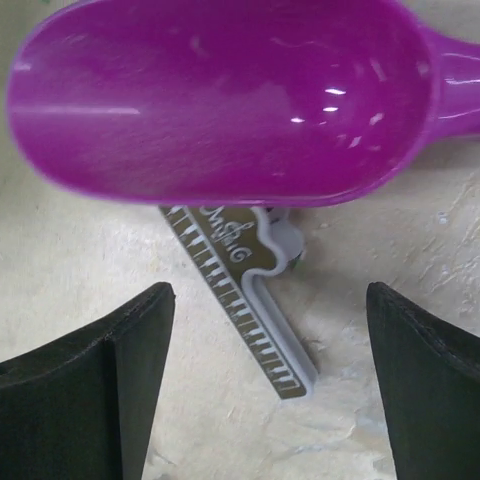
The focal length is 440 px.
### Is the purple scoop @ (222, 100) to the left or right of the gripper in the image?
left

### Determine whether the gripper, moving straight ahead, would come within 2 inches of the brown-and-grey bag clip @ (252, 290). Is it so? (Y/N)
Y

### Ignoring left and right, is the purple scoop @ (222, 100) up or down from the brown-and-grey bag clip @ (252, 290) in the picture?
up

